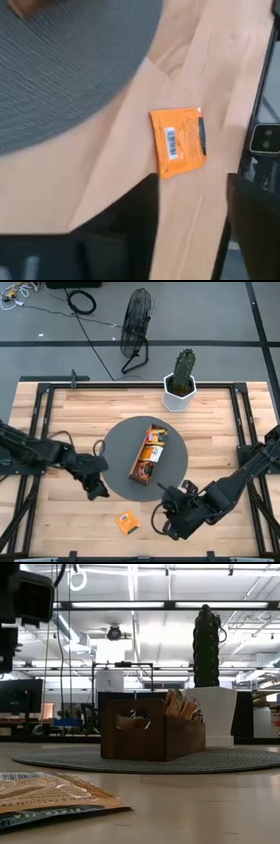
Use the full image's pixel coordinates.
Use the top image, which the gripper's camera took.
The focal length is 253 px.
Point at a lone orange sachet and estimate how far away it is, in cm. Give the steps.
Pixel: (179, 143)
Edge pixels: (174, 109), (184, 172)
Span in pixels = sqrt((184 - 174)**2 + (172 - 109)**2) = 64 px
Physical span ~ 6.5 cm
Depth = focal length * physical span / span in pixels = 253 * 6.5 / 64 = 25.7 cm
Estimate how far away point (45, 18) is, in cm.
16.9
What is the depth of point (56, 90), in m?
0.173
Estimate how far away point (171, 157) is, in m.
0.248
